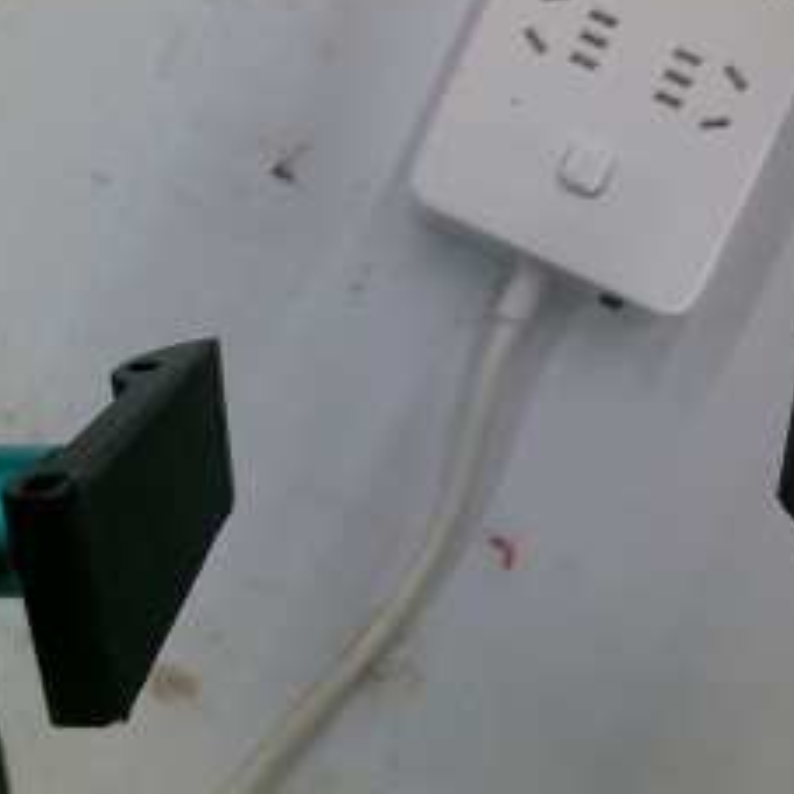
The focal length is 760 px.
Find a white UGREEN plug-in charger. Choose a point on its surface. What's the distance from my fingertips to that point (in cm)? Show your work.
Where the fingertips would meet: pixel (505, 424), depth ≈ 11.4 cm
White UGREEN plug-in charger: pixel (634, 61), depth ≈ 20.6 cm
Ahead = object depth - fingertip depth = 20.6 - 11.4 = 9.2 cm
Right of the fingertips ≈ 4.3 cm
Down from the fingertips ≈ -9.3 cm
Straight-line distance = √(ahead² + right² + down²) = √(9.2² + 4.3² + (-9.3)²) = 13.8 cm
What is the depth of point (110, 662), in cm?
7.4
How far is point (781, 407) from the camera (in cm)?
23.6
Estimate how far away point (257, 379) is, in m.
0.238
